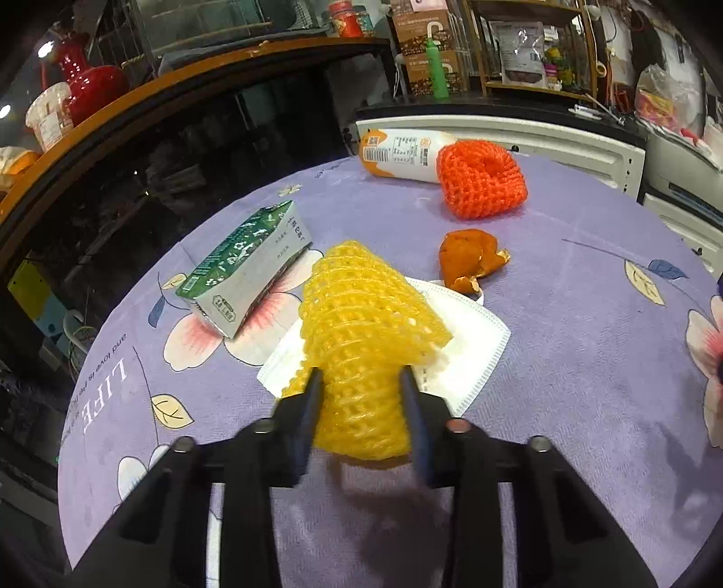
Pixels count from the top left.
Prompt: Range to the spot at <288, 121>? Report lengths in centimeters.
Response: 112.0cm

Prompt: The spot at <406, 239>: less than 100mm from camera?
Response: no

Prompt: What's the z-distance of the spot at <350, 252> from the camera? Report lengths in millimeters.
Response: 145mm

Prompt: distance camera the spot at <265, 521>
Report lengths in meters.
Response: 0.043m

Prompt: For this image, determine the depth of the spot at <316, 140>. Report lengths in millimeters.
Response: 1157mm

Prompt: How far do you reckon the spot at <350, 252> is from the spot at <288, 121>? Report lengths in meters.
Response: 1.354m

